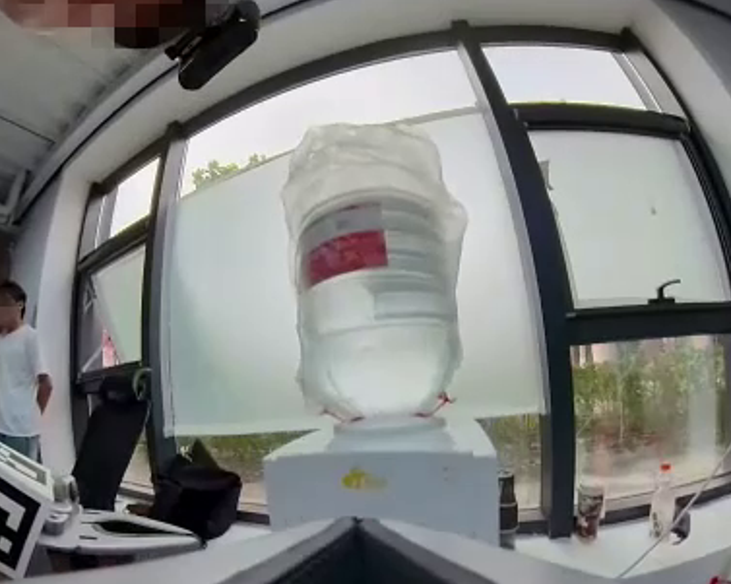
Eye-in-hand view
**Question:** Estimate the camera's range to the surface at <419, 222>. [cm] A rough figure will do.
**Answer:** 41

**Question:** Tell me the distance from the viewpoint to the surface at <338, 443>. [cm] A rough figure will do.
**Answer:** 32

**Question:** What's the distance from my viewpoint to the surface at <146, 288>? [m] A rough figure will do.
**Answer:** 1.27

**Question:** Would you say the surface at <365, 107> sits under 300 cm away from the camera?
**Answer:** Yes

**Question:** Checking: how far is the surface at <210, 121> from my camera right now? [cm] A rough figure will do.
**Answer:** 155

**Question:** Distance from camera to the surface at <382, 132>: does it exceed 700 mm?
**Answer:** No

